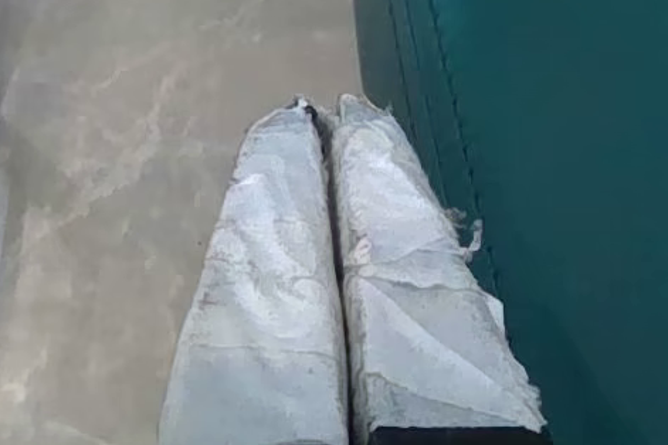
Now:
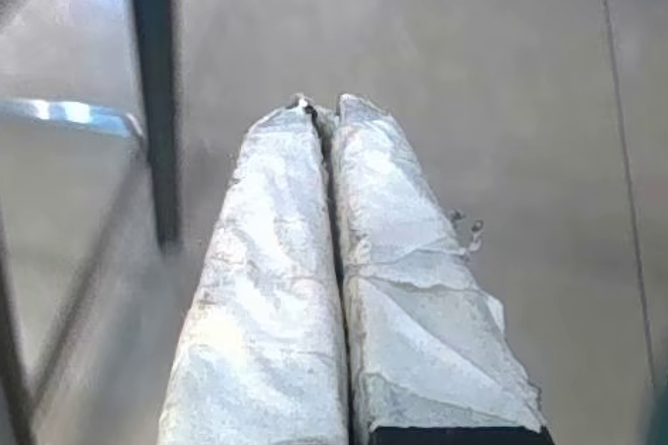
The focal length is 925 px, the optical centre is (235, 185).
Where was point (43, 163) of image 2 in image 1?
out of view
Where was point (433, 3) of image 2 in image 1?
out of view
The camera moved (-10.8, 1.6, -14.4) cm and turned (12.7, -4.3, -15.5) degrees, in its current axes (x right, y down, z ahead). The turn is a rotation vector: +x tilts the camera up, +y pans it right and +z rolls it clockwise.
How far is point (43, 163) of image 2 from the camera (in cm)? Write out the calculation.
Same point in image 1: out of view, so can't triangulate
Estimated depth ≈ 120.1 cm
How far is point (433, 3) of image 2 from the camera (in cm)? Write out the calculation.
Same point in image 1: out of view, so can't triangulate
Estimated depth ≈ 151.5 cm
